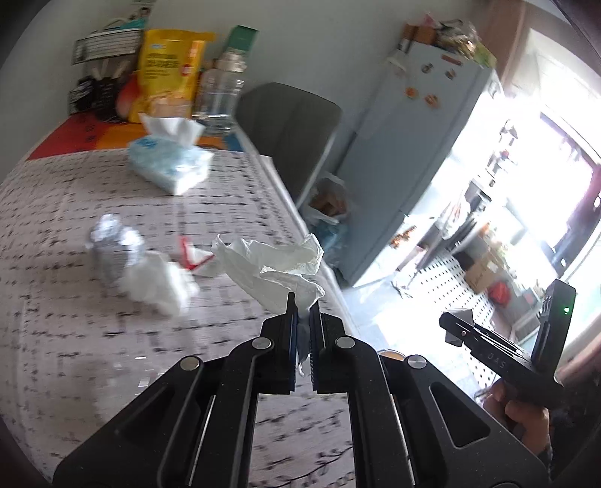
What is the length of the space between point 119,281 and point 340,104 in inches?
46.80

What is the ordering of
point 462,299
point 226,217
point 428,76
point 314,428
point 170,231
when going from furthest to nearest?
point 462,299 → point 428,76 → point 226,217 → point 170,231 → point 314,428

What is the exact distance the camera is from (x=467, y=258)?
2378mm

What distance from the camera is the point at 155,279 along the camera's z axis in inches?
7.03

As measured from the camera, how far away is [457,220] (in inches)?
55.63

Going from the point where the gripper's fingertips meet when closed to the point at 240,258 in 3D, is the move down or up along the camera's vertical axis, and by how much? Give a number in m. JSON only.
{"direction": "up", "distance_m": 0.024}

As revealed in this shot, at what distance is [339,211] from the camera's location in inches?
49.71

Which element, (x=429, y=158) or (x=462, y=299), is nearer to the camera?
(x=429, y=158)

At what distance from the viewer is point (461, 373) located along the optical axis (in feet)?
3.731

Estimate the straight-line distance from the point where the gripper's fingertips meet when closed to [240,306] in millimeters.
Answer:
137

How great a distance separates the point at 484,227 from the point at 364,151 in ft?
7.585

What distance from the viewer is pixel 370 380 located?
0.173 feet

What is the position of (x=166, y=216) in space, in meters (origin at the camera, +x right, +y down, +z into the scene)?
(-0.192, -0.036, 0.294)

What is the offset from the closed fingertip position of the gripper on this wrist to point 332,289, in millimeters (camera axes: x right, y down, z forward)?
(47, 34, 186)

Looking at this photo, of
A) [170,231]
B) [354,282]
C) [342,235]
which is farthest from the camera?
[354,282]

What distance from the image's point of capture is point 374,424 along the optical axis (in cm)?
3.8

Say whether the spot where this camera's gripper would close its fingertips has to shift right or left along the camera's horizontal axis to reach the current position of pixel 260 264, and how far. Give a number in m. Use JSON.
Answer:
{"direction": "left", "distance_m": 0.024}

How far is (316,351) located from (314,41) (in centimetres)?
112.0

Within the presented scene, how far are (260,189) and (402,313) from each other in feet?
4.449

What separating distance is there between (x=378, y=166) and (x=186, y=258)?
1.095 meters

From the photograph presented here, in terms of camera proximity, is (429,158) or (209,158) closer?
(209,158)

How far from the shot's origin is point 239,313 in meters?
0.238

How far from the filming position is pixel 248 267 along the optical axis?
0.448 feet

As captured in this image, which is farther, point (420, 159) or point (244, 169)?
point (420, 159)

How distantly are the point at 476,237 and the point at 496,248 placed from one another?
0.324 m

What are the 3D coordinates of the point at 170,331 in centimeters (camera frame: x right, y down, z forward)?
(-12.8, 9.0, 19.0)

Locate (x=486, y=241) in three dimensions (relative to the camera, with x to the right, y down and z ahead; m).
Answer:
(2.347, 0.007, 2.214)
